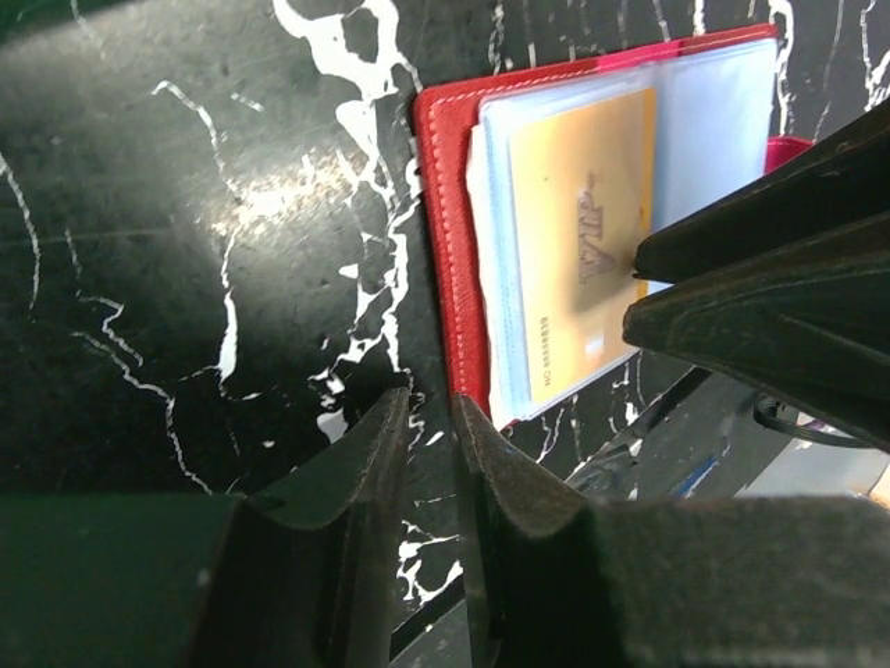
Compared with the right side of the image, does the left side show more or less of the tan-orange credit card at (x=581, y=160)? less
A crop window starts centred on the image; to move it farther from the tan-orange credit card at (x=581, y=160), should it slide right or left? left
